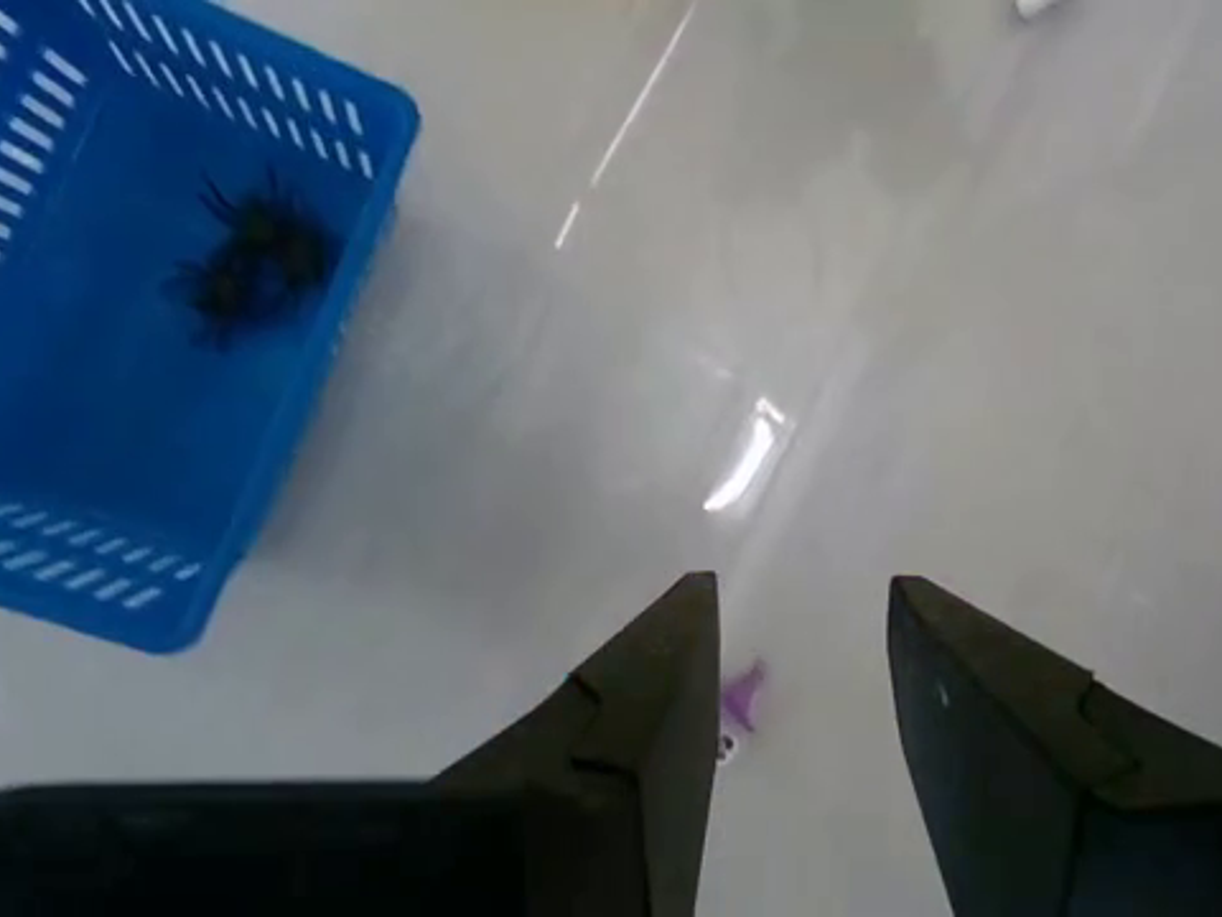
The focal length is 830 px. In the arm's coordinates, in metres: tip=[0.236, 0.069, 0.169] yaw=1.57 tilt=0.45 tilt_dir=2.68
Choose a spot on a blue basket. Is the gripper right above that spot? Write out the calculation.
Blue basket: at (105, 434)
Going straight down, the gripper lands at: (658, 548)
Error right in the picture ≈ -0.165 m
Error up in the picture ≈ 0.036 m
Picture right, in the arm's axes = (cos(yaw), sin(yaw)) = (cos(1.57), sin(1.57)) = (0.001, 1.000)
Picture up, in the arm's axes = (-sin(yaw), cos(yaw)) = (-1.000, 0.001)
Move = error right × picture right + error up × picture up = -0.165 × (0.001, 1.000) + 0.036 × (-1.000, 0.001) = (-0.036, -0.165) m
Goal = tip + move = (0.236, 0.069) + (-0.036, -0.165) = (0.200, -0.096) m
Length of the move = √((-0.036)² + (-0.165)²) = 0.169 m
Lined up (within 0.02 m)? 0.169 ≥ 0.02, so no
